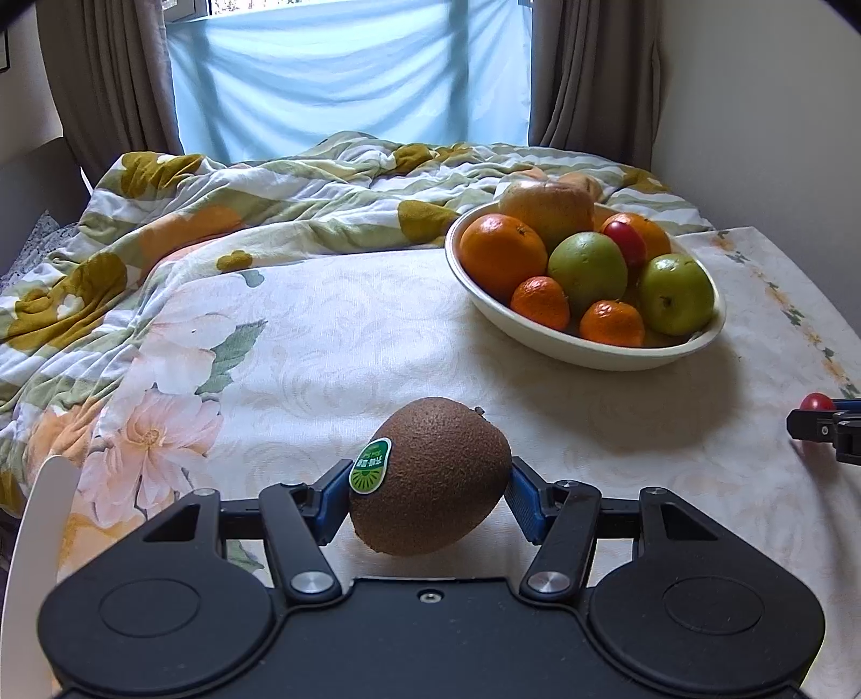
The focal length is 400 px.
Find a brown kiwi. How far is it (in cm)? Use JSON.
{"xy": [446, 476], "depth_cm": 11.2}
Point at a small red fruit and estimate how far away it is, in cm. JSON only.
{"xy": [623, 234], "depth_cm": 22.0}
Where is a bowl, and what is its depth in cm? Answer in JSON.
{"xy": [560, 346], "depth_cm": 19.0}
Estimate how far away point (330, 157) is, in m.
0.97
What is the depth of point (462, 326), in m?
0.24
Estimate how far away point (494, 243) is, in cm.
22.1
